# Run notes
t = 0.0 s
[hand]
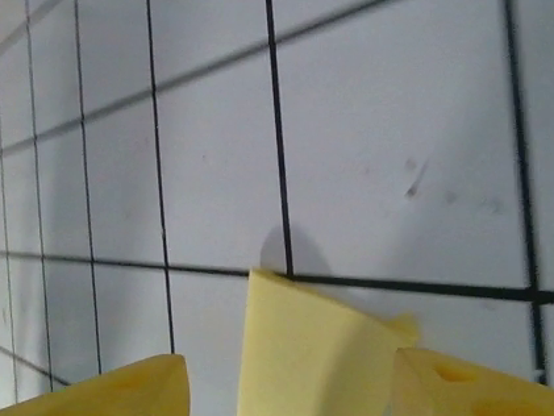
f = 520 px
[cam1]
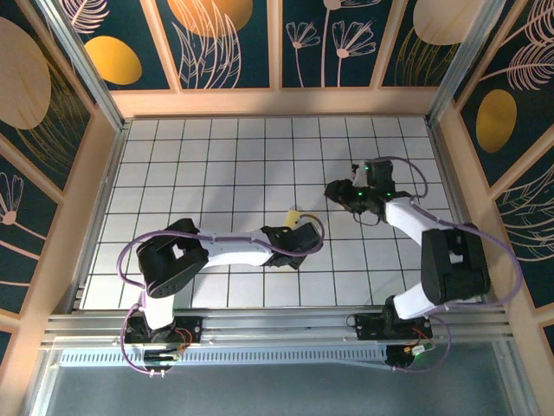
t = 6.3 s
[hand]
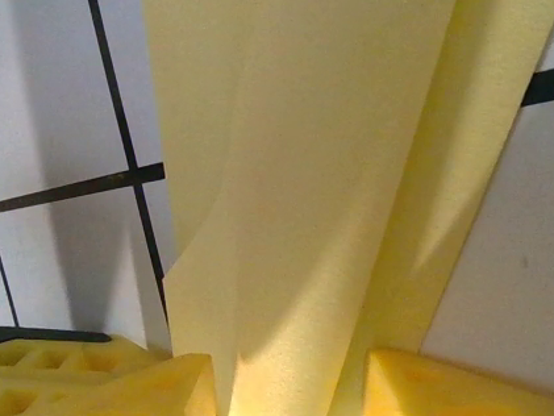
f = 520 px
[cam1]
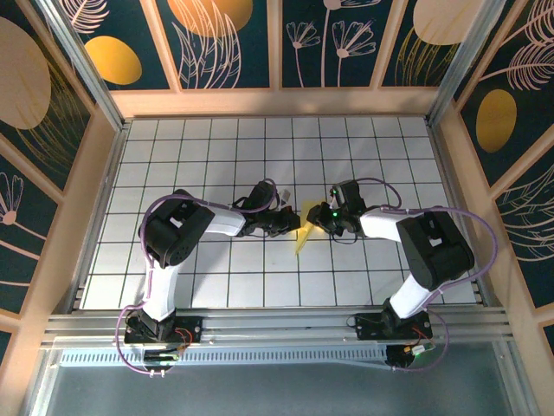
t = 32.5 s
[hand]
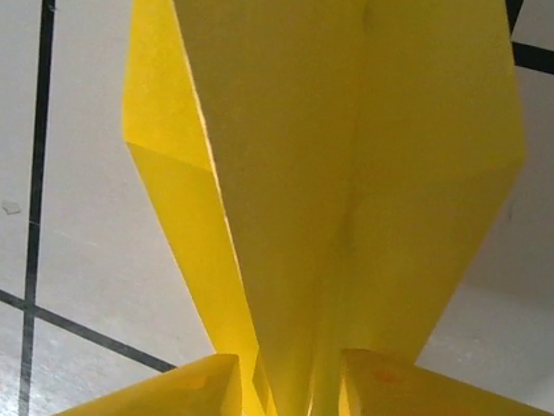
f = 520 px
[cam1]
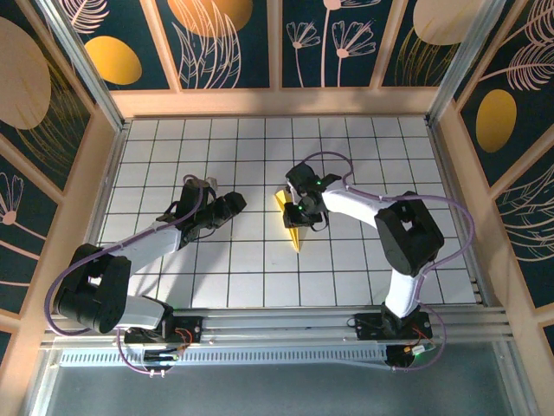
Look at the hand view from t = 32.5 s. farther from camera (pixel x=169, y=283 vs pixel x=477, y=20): Pixel x=169, y=283.
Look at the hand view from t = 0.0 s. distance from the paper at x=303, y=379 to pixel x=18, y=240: 36.9 cm.
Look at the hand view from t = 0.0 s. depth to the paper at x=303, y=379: 21.9 cm.
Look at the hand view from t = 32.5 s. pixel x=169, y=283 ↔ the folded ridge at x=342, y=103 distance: 7.0 cm.
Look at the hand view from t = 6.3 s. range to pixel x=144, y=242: 13.2 cm.
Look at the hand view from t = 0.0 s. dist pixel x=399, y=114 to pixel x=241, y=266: 10.8 cm.
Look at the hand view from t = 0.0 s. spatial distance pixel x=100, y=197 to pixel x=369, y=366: 22.9 cm.
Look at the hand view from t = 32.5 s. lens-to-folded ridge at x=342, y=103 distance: 9.3 cm.
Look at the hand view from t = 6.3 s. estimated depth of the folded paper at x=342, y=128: 8.1 cm.
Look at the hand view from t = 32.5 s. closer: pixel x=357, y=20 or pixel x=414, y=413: Pixel x=414, y=413.
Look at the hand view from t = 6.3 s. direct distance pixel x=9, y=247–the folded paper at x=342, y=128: 15.2 cm.
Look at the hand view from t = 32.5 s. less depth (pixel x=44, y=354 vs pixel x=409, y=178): Pixel x=409, y=178.
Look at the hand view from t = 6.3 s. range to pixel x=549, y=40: 6.4 cm.
